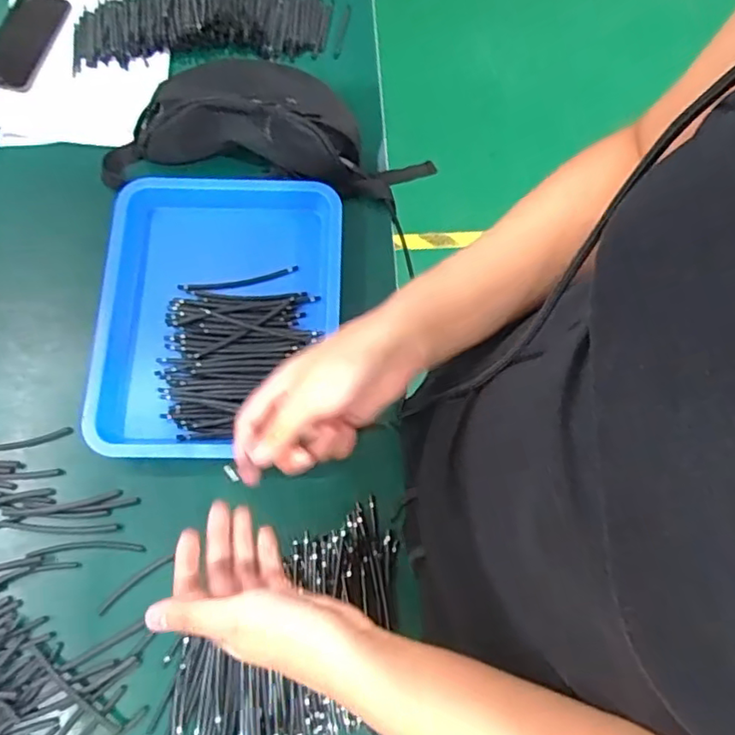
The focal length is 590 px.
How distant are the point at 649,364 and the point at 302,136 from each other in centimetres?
60.1

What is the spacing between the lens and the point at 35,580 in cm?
59.2

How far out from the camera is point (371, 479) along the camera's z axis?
0.623m

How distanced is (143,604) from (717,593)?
0.558 m

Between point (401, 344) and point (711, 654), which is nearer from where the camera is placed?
point (711, 654)

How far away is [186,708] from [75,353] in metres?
0.396

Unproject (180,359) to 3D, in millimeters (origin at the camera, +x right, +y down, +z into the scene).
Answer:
(-207, -8, 656)

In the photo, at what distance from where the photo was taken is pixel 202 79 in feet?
2.360

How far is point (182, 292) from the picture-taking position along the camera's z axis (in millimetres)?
690

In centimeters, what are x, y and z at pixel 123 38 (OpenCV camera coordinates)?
(-32.5, -43.8, 78.6)

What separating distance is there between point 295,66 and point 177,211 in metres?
0.263

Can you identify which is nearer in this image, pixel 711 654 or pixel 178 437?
pixel 711 654

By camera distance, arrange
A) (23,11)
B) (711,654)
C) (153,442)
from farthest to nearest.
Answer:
1. (23,11)
2. (153,442)
3. (711,654)

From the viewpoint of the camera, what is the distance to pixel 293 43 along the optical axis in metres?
0.807

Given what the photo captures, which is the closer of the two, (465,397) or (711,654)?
(711,654)

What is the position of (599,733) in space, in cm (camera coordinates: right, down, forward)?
(12.3, 19.4, 31.3)

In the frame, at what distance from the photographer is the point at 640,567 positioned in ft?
0.635

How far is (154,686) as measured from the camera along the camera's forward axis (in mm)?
564

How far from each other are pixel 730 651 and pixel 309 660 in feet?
0.754

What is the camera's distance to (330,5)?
2.756 feet

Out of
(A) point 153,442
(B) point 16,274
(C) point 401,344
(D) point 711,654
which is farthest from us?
(B) point 16,274

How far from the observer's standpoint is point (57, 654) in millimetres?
570

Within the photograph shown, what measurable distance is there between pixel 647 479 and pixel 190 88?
0.694m
